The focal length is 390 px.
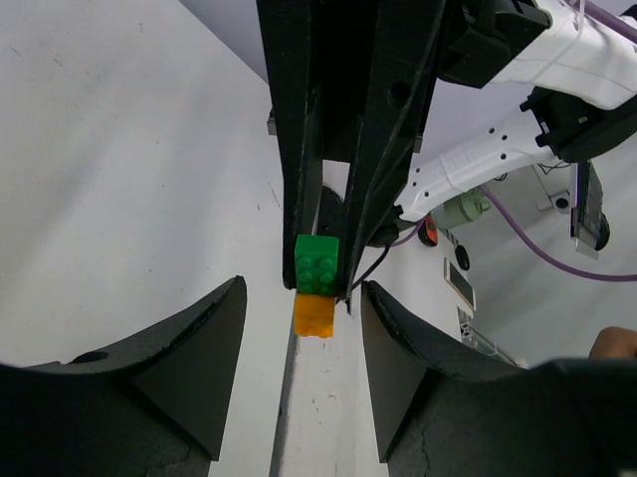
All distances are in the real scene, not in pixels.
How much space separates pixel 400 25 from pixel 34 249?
13.41 inches

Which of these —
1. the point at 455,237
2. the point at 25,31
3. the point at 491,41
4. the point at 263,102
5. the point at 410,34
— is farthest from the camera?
the point at 455,237

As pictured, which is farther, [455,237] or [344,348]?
[455,237]

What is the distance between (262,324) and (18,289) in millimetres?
249

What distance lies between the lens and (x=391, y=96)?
0.135 metres

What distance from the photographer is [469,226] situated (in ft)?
3.678

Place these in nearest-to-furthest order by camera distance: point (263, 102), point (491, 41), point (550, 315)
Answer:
point (491, 41) < point (263, 102) < point (550, 315)

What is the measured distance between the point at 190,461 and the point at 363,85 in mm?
129

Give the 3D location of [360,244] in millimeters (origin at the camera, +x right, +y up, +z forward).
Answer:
(18, -2, 159)

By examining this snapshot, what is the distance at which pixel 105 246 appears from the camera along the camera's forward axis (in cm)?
36.8

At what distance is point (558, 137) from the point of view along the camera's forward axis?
410 millimetres

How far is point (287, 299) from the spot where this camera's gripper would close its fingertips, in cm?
38.3

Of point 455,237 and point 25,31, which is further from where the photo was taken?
point 455,237

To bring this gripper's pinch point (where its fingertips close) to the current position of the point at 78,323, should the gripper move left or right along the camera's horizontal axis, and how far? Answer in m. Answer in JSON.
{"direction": "left", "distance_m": 0.196}

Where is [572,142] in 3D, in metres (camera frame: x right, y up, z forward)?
(0.268, 0.103, 0.404)

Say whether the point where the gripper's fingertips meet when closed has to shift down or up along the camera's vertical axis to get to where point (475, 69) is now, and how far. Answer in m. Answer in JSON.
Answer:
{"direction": "up", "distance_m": 0.125}

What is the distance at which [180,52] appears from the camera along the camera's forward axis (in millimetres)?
554

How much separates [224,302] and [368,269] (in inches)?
23.03

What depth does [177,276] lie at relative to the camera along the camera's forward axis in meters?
0.414

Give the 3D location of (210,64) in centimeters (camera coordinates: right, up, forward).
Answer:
(-16.4, 27.2, 59.4)

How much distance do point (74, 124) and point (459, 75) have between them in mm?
368

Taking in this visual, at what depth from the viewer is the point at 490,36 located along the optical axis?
0.741ft

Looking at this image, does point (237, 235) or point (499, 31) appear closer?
point (499, 31)

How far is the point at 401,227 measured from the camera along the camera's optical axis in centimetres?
54.3

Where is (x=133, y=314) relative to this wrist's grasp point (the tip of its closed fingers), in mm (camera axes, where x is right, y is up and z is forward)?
(-167, -52, 215)

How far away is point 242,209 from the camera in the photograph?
527 millimetres

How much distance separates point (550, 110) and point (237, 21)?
0.504 metres
